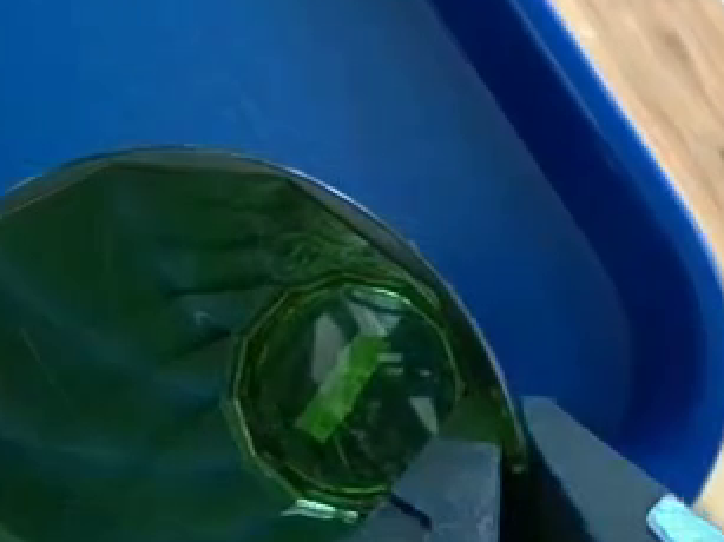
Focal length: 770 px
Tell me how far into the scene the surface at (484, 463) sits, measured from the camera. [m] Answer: 0.081
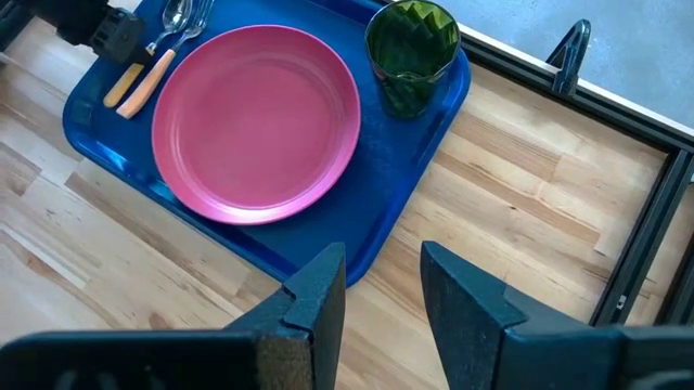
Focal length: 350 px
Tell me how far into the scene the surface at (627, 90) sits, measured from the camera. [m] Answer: 1.285
